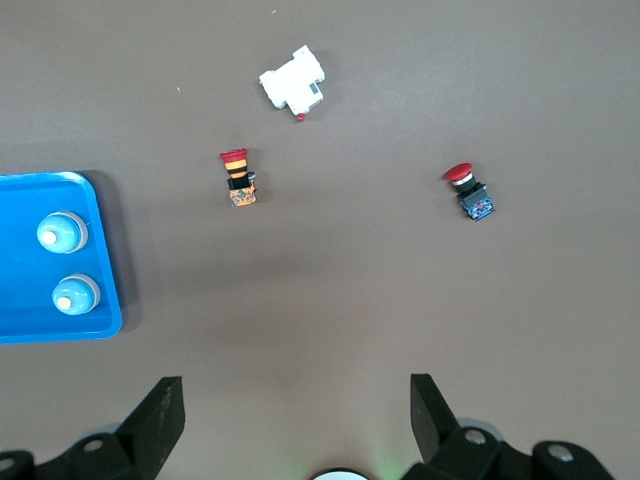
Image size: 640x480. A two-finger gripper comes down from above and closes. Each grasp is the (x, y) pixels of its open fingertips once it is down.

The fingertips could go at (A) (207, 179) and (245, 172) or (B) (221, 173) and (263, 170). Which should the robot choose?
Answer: B

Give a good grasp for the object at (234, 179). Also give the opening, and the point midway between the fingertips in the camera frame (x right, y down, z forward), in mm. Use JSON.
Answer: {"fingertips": [[223, 180], [262, 173]], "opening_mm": 57, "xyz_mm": [-115, -94, 560]}

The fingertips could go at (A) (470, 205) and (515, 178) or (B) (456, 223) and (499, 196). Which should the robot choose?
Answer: B

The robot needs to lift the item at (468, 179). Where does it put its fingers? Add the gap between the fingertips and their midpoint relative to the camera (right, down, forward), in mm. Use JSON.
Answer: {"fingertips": [[450, 200], [486, 180]], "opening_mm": 58, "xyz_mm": [210, -73, 555]}

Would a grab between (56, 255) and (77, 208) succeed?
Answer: Yes

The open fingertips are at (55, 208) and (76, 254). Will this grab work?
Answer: Yes

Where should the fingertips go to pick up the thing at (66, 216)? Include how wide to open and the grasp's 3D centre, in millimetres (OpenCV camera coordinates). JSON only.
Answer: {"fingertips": [[53, 205], [78, 256]], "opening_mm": 83, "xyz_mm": [-387, -15, 580]}

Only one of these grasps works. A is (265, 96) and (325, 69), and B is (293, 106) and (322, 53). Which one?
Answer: A

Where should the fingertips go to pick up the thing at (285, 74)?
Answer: [[273, 108], [326, 67]]

